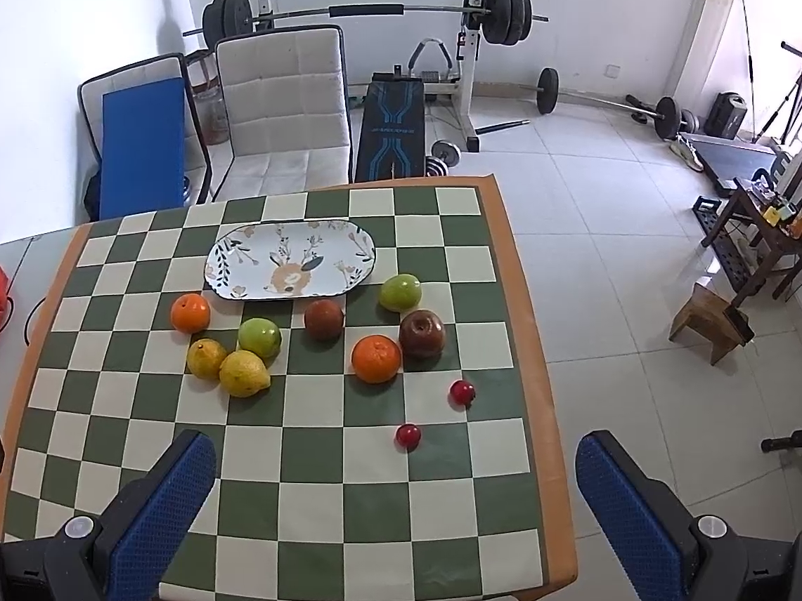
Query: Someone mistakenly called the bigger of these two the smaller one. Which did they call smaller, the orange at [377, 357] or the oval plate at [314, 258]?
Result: the oval plate
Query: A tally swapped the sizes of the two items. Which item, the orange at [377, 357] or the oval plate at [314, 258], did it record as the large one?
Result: the orange
